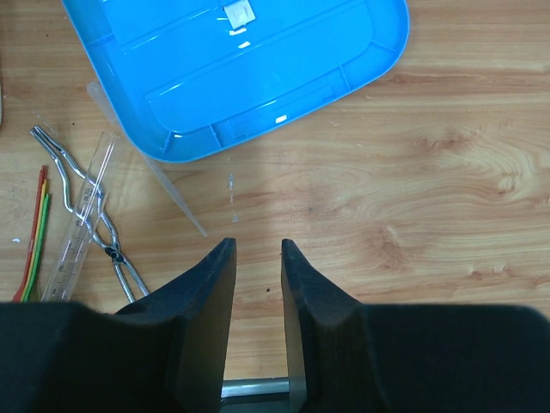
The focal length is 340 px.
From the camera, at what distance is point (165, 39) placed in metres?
0.265

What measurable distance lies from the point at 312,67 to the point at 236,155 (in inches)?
3.70

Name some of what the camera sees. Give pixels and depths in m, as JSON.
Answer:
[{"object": "blue lid", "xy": [258, 69], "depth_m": 0.269}]

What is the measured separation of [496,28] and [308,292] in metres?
0.312

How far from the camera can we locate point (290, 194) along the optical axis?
28.6 centimetres

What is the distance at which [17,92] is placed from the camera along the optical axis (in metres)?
0.273

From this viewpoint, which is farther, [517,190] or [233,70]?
[517,190]

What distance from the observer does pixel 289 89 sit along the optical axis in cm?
27.1

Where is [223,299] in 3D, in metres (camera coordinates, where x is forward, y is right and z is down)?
(0.112, -0.016, 0.032)

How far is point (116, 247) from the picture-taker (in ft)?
0.933

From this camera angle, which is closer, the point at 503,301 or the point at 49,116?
the point at 49,116

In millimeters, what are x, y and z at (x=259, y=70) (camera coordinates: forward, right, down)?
(269, -11, -108)

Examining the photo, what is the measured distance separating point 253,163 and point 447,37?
0.636 feet

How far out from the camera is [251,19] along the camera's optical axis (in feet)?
0.868

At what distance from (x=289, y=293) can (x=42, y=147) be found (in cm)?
27.9

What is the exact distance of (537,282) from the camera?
29.8cm

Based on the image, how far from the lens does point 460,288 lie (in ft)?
0.972
